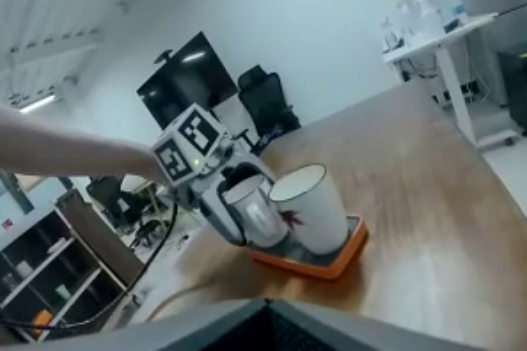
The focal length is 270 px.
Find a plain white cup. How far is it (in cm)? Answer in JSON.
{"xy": [306, 197], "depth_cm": 26.7}
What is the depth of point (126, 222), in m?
3.223
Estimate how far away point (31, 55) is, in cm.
252.6
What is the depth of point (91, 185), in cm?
295.9
